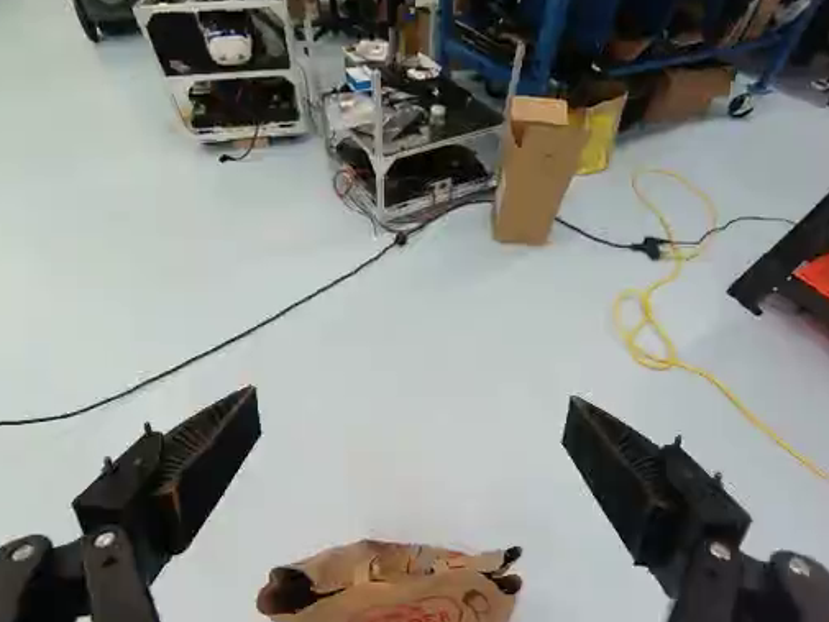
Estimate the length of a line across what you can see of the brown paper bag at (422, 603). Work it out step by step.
Actual span ~ 35.2 cm
Edges: (258, 603), (512, 603)
Apparent span = 512 - 258 = 254 px
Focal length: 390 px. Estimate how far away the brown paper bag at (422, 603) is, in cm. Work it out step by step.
Depth = focal length * actual span / apparent span = 390 * 35.2 / 254 = 54.0 cm
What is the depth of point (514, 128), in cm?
124.2
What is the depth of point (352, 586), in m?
0.52
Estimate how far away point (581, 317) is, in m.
1.26
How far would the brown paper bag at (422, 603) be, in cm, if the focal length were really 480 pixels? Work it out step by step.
Depth = focal length * actual span / apparent span = 480 * 35.2 / 254 = 66.5 cm
